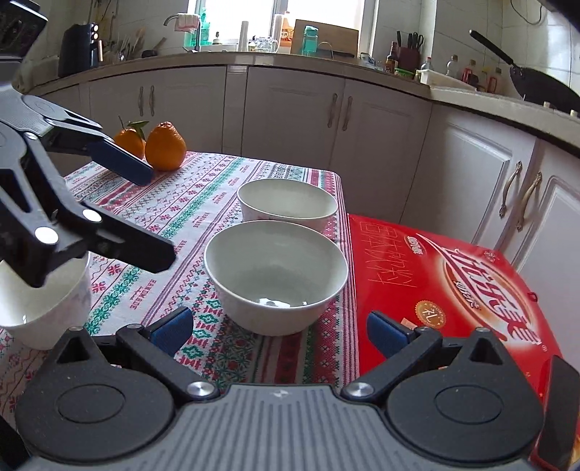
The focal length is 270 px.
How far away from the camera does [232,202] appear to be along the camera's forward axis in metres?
0.388

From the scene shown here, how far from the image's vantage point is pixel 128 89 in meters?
0.927

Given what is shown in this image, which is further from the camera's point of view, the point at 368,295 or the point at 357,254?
the point at 357,254

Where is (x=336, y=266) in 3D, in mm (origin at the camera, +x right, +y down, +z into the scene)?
(44, 14, 212)

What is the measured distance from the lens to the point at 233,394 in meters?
0.052

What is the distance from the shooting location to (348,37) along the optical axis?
1.092m

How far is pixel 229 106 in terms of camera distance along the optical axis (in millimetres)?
976

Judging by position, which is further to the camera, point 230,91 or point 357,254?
point 230,91

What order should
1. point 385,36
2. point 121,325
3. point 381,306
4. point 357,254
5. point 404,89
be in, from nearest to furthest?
point 121,325 → point 381,306 → point 357,254 → point 404,89 → point 385,36

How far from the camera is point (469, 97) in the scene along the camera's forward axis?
21.28 inches

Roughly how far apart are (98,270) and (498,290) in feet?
1.676

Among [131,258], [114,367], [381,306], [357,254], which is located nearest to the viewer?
[114,367]

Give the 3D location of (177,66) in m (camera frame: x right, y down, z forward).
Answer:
(-0.431, -0.758, 0.874)

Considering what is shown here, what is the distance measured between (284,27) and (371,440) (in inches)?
64.57

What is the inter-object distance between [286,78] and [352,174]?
0.485 m

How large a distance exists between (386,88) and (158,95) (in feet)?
3.121

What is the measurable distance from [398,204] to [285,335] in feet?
3.628

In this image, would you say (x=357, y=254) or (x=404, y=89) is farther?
(x=404, y=89)

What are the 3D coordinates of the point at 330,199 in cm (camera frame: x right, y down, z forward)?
(5.7, -5.8, 30.8)

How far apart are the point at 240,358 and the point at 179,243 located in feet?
0.534

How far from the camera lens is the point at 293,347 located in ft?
0.646

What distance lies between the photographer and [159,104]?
974 mm

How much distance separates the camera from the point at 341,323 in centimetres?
22.1
